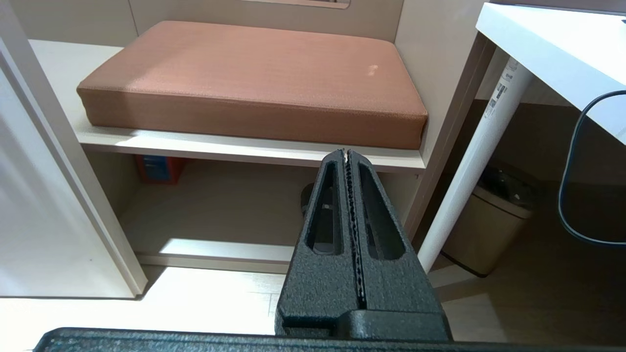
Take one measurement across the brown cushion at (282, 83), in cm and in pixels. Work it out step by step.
Real size ~ 65.9 cm
Opposite edges: (95, 70), (418, 94)
Apparent size = sqrt((418 - 95)**2 + (94 - 70)**2) = 324 px
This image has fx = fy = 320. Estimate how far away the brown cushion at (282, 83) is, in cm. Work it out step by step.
Depth = focal length * real size / apparent size = 320 * 65.9 / 324 = 65.1 cm
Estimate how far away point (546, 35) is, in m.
0.316
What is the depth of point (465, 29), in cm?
48.8
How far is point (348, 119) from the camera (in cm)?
61.7
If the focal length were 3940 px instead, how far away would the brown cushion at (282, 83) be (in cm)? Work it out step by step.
Depth = focal length * real size / apparent size = 3940 * 65.9 / 324 = 801.4 cm
